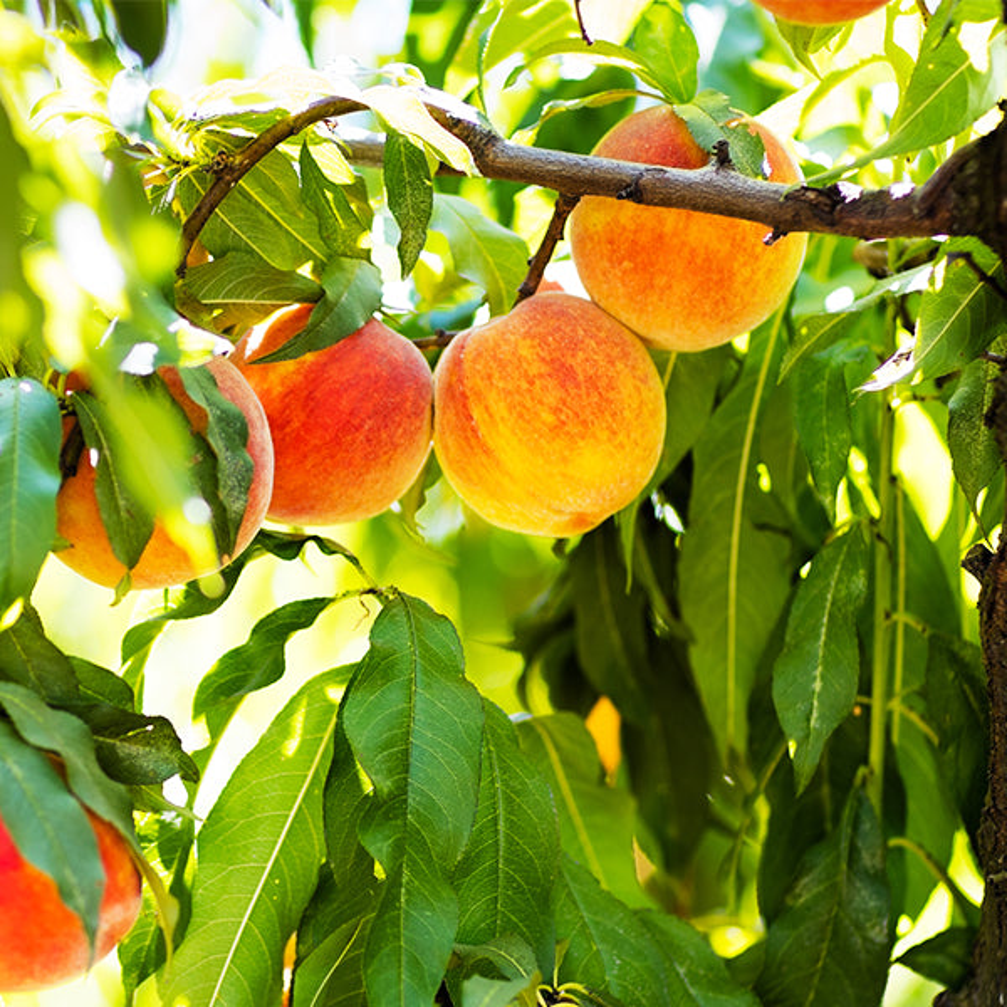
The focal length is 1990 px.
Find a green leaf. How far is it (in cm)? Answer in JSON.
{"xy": [734, 551], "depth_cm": 72.3}
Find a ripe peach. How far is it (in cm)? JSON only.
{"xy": [547, 417], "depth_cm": 58.5}
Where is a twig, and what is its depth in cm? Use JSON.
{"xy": [250, 160], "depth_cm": 53.3}
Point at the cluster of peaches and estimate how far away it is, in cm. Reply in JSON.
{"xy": [490, 383], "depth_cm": 58.7}
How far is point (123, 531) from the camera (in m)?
0.482
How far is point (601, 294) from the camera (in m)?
0.612
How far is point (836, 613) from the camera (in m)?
0.627
